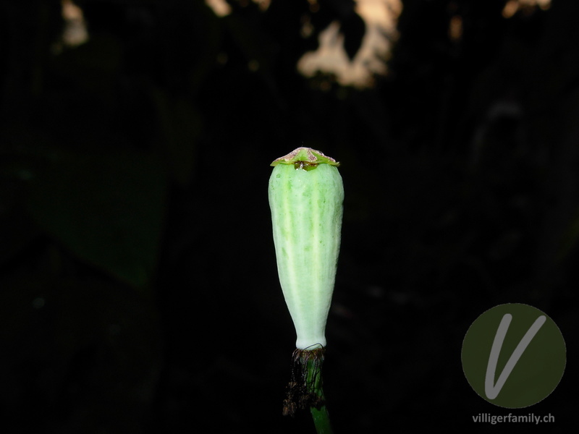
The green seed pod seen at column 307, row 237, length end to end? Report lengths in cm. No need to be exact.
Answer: 2 centimeters
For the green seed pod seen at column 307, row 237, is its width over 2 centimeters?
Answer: No
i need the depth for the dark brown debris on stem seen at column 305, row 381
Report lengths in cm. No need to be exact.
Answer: 8 centimeters
